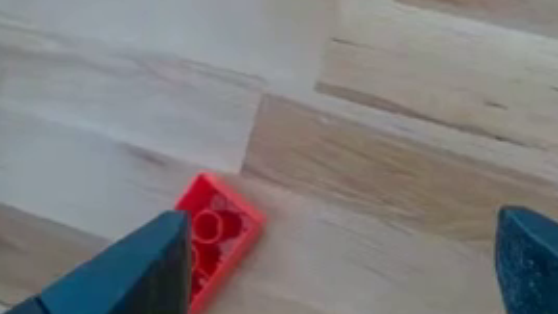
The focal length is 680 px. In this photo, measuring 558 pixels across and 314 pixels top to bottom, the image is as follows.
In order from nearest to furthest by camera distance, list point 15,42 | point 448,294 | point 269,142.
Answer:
1. point 448,294
2. point 269,142
3. point 15,42

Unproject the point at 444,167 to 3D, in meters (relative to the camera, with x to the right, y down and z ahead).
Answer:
(0.069, 0.004, 0.280)

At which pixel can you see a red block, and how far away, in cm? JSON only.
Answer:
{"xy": [215, 233], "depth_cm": 28.3}

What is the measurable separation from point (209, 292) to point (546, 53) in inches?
6.73

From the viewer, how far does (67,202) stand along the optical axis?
12.34 inches

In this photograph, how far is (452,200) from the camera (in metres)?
0.28

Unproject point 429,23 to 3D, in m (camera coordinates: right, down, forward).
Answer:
(0.065, -0.057, 0.286)

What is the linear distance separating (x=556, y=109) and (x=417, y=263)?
0.09m

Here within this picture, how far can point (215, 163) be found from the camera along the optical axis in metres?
0.30

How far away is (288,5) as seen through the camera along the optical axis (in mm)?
300

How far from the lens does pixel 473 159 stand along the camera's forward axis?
0.912ft

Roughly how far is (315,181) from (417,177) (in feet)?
0.14

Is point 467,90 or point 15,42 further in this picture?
point 15,42

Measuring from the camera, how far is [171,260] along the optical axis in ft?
0.30

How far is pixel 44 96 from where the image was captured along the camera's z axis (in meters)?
0.32

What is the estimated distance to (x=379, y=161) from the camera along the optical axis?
28.6 cm

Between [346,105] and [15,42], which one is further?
[15,42]

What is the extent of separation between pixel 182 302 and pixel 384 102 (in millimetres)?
202
